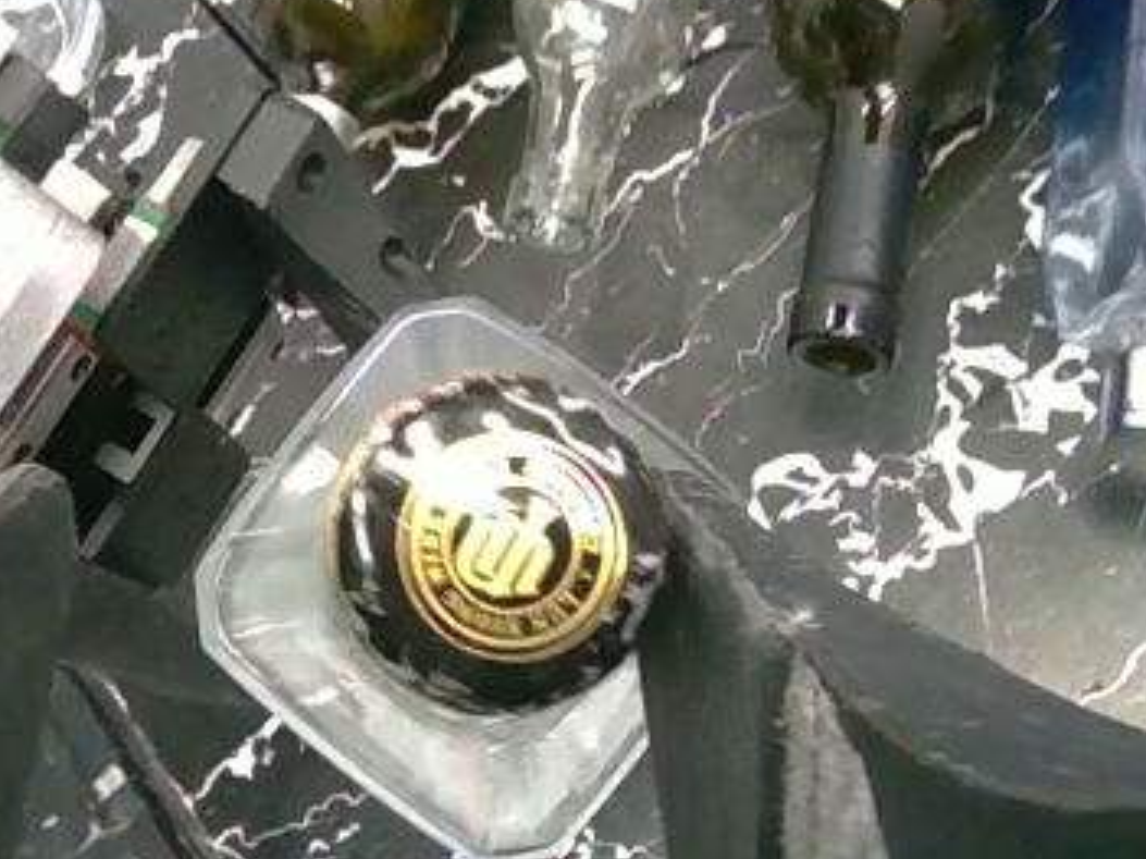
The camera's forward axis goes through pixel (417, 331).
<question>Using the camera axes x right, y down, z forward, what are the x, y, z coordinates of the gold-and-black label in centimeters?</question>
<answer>[0.9, 2.0, 12.5]</answer>
